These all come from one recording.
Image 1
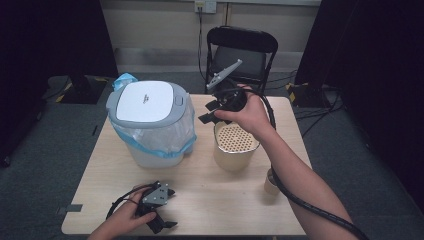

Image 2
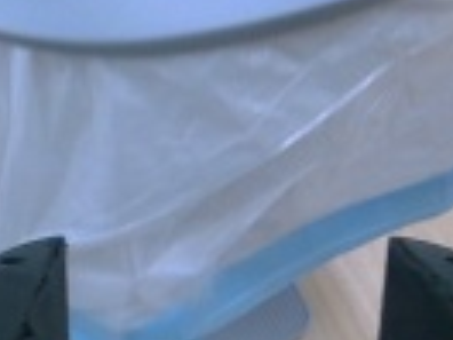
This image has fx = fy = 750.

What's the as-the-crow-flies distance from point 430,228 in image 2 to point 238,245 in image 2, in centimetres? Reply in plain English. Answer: 23.9 cm
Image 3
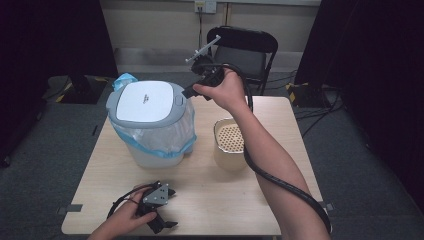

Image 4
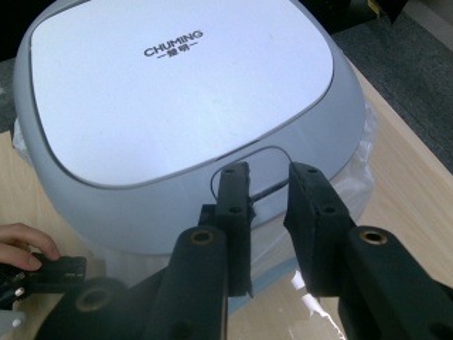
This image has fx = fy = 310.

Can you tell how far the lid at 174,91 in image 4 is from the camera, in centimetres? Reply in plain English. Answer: Estimated at 17.0 cm.
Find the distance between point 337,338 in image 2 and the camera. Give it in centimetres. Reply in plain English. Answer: Somewhere near 37.1 cm.
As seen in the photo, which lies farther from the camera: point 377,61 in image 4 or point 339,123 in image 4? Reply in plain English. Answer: Point 377,61 in image 4.
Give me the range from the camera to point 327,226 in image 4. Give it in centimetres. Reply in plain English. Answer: Approximately 7.4 cm.
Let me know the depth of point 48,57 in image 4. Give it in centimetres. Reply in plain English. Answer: Around 18.8 cm.
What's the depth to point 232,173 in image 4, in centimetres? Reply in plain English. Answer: It's 11.4 cm away.
